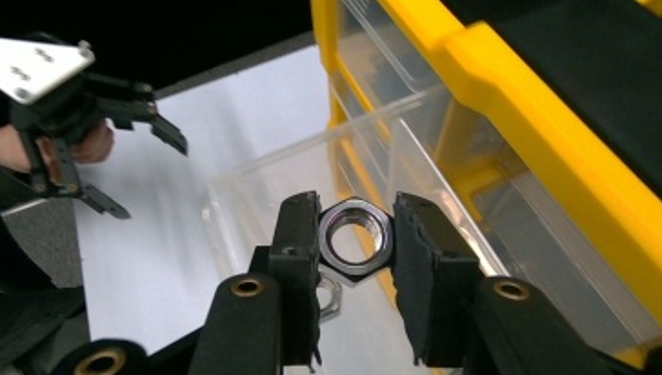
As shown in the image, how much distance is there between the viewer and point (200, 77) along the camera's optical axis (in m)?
1.28

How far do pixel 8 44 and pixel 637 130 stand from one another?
1.187ft

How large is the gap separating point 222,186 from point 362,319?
0.29 m

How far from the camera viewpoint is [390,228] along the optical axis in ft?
0.35

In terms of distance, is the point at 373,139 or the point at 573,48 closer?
the point at 573,48

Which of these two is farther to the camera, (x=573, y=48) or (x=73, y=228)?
(x=73, y=228)

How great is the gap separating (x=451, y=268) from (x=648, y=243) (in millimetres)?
59

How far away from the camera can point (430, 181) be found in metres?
0.15

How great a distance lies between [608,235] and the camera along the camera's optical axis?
0.11 metres

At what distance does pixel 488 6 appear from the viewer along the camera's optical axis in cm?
15.3

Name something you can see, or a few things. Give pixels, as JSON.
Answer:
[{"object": "steel hex nut", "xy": [355, 241]}]

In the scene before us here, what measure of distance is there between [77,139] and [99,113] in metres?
0.03

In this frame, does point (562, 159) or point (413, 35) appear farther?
point (413, 35)

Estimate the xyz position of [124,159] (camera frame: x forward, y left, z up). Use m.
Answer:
(0.503, 0.268, 0.037)

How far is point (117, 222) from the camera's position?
0.46 m

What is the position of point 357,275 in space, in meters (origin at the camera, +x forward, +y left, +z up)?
(0.096, -0.006, -0.021)

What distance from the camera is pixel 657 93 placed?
11.9 centimetres

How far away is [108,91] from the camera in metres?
0.34
